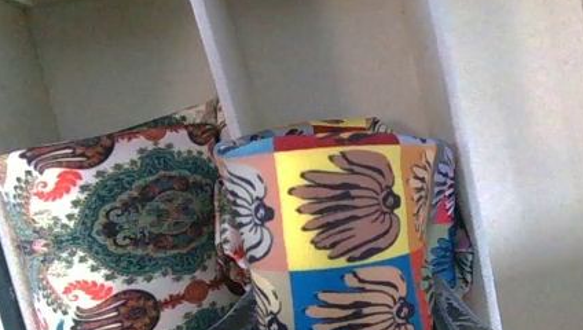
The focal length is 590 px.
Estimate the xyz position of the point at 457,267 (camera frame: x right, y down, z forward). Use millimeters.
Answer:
(42, 26, 144)

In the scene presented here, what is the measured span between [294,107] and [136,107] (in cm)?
5.3

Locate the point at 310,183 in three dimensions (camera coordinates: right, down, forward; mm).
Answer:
(3, 3, 96)

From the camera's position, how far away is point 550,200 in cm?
19.6

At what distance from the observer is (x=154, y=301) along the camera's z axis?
0.421 ft

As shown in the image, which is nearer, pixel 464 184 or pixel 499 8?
pixel 464 184

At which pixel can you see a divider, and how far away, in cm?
[211, 36], 15.6 cm

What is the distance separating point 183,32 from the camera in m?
0.205

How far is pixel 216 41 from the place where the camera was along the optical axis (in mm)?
157

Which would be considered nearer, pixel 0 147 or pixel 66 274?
pixel 66 274

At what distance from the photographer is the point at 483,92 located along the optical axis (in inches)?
7.73

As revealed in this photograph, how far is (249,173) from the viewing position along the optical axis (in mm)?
100

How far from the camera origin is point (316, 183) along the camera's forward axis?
0.096m

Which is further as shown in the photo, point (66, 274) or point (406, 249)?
point (66, 274)

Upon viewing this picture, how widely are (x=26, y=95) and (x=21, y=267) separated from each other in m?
0.067

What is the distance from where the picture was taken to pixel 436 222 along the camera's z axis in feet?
0.438

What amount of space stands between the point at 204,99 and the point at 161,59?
0.062 feet

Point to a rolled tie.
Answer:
(348, 256)

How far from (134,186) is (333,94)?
89 millimetres

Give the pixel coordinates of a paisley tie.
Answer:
[128,234]
